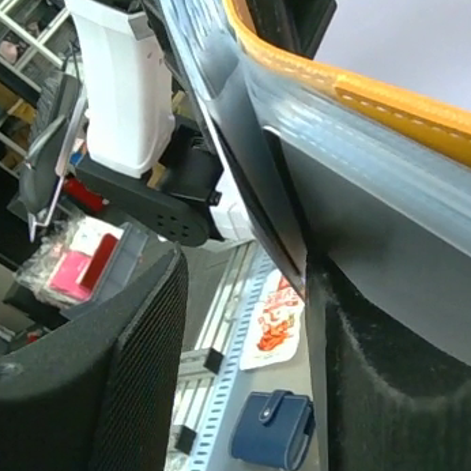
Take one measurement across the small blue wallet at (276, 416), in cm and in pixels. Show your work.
Actual span: about 7.6 cm
Endpoints: (265, 464), (283, 390)
Span in the image = sqrt((283 - 265)^2 + (464 - 390)^2) = 76 px
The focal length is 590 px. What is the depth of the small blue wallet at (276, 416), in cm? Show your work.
Distance = focal length * actual span / span in the image = 590 * 7.6 / 76 = 59.0 cm
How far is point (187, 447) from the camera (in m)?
0.739
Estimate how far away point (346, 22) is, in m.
0.697
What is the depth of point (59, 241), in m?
3.788
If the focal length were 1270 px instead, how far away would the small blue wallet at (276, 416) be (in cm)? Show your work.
Distance = focal length * actual span / span in the image = 1270 * 7.6 / 76 = 127.0 cm
